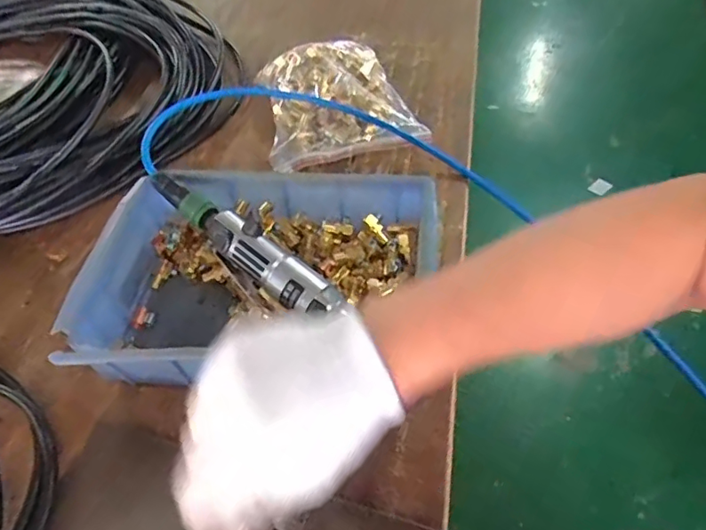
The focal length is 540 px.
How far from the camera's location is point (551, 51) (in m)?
2.19

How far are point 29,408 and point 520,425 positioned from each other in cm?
97.5

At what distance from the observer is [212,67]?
0.80 m

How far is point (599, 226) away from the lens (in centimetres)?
35.5

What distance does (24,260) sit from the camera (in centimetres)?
60.1

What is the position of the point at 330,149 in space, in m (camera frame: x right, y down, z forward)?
(-0.027, -0.139, 0.655)

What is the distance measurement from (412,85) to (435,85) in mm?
40

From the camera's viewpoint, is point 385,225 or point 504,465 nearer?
point 385,225

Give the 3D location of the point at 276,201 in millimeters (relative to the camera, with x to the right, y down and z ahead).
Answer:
(-78, -64, 547)

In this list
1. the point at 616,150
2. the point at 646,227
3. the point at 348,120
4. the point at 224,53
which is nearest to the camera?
the point at 646,227

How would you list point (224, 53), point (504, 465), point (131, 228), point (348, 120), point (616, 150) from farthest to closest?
point (616, 150) → point (504, 465) → point (224, 53) → point (348, 120) → point (131, 228)

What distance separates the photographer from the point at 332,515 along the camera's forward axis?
385 mm

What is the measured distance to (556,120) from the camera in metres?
2.07

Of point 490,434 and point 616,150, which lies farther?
point 616,150

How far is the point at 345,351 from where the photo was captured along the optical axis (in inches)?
12.19

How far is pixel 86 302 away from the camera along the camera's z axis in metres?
0.45

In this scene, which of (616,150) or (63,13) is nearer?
(63,13)

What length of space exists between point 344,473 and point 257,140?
49.3cm

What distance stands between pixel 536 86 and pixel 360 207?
1872 mm

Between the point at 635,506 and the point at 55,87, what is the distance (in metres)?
1.28

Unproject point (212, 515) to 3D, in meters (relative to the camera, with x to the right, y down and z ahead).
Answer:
(-0.076, 0.135, 0.292)

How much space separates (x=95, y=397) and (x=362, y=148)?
39.5 centimetres

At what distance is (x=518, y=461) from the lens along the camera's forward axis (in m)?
1.12
